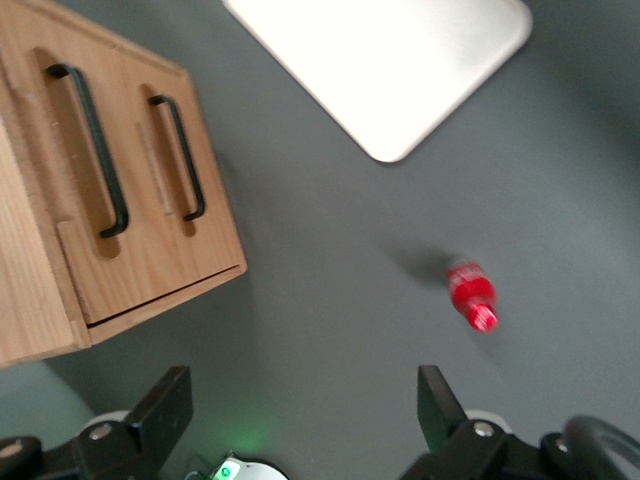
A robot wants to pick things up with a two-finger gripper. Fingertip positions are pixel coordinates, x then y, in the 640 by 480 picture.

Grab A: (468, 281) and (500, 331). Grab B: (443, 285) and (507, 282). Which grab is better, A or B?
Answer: A

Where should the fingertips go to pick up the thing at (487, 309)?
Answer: [[447, 308], [509, 302]]

